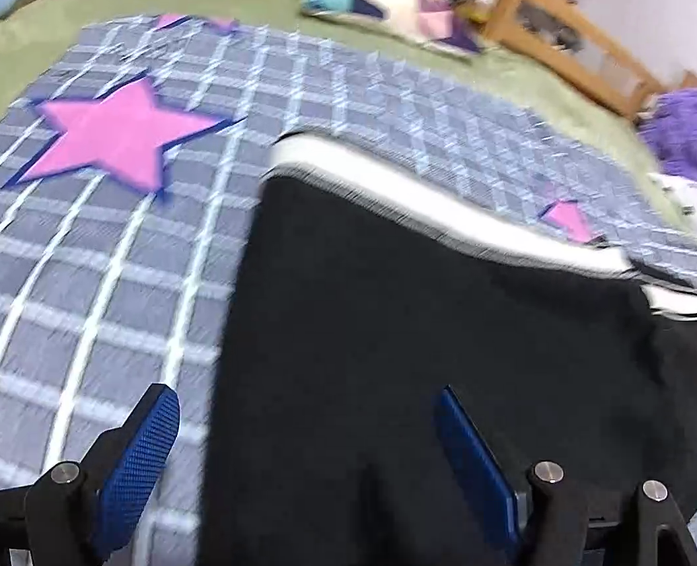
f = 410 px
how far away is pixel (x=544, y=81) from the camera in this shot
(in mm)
916 mm
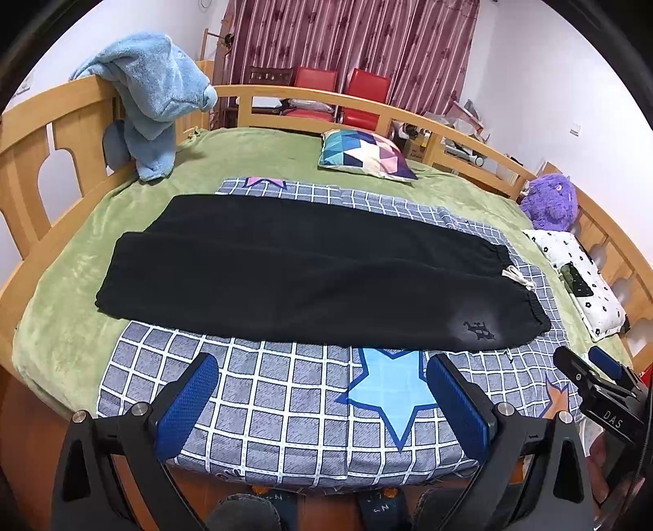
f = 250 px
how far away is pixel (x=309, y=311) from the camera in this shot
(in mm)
367 mm
